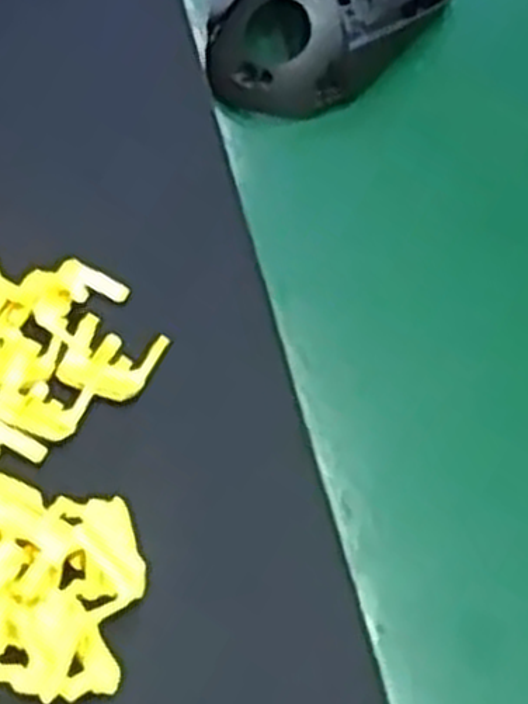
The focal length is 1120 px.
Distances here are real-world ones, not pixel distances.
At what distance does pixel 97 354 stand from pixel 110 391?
0.041 ft

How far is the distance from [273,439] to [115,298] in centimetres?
7.0

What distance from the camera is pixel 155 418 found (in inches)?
14.30

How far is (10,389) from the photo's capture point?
35.4cm

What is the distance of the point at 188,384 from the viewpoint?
0.370 meters

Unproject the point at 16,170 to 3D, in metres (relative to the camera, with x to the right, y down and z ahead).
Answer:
(-0.101, -0.074, 0.447)

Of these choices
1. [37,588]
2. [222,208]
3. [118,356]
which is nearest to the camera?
[37,588]

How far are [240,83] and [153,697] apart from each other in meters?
0.227

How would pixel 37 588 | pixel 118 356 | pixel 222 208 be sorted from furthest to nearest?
pixel 222 208
pixel 118 356
pixel 37 588

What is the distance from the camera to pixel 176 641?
33.2 cm

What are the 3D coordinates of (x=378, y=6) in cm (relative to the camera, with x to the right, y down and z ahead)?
(4.5, -13.5, 43.6)

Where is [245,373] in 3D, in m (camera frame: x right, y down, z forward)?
(-0.007, 0.007, 0.374)

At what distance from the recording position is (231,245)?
1.340ft

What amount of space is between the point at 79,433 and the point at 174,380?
37mm

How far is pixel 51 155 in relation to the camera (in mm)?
447

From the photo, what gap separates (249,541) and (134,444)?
4.6 cm

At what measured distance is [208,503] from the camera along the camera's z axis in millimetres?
351

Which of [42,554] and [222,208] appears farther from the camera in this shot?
[222,208]

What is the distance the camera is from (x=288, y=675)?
33.2 centimetres

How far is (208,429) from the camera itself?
1.195ft

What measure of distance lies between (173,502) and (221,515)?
15 mm

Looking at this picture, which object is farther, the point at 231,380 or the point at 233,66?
the point at 233,66

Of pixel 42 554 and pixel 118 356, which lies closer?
pixel 42 554
